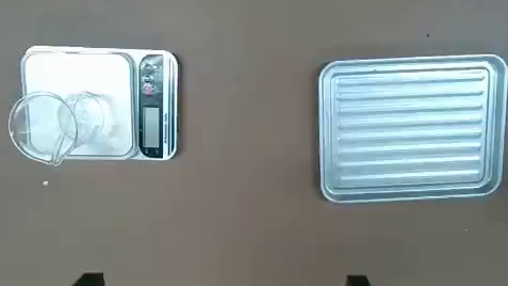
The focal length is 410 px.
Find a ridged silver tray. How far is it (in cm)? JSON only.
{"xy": [412, 126], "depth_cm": 57.7}
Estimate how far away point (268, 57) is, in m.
0.56
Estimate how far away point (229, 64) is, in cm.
56.4
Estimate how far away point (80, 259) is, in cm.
61.1
